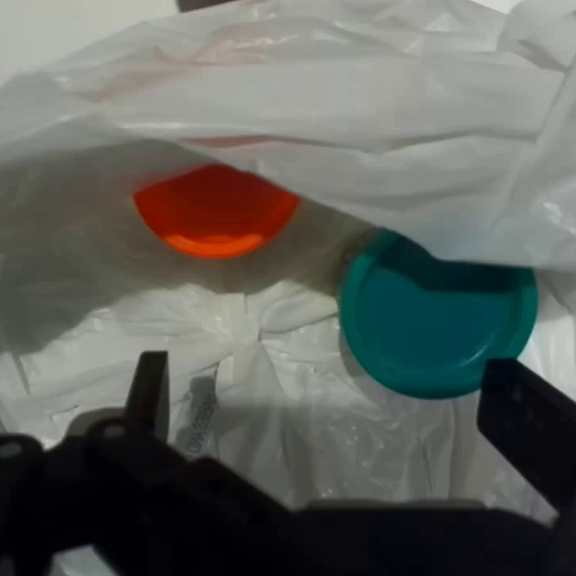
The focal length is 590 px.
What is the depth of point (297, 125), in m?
0.123
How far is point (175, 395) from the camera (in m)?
0.225
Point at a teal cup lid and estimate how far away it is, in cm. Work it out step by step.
Position in the image: (436, 317)
Opposite edges: (340, 297), (523, 347)
Size in the image = sqrt((523 - 340)^2 + (347 - 297)^2) = 190 px
True size: about 5.0 cm
Distance = focal length * true size / size in the image = 590 * 5.0 / 190 = 15.5 cm
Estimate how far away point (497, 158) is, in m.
0.128
